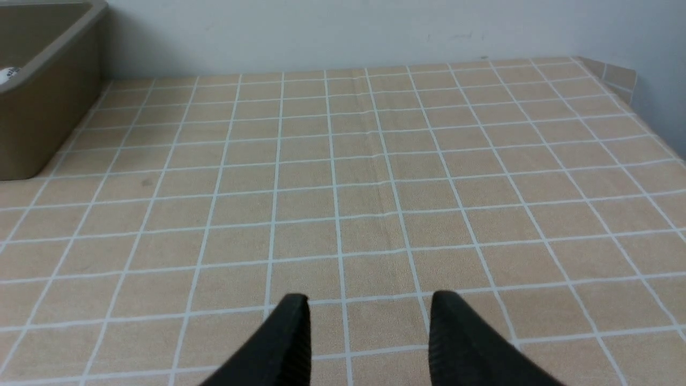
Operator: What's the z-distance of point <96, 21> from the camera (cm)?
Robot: About 46.1 centimetres
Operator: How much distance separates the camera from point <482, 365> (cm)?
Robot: About 8.2 centimetres
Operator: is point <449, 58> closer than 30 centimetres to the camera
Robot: No
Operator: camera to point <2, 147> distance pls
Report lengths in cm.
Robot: About 37.3 centimetres
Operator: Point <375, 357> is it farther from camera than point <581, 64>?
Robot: No
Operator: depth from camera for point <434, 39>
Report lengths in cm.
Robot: About 54.9 centimetres
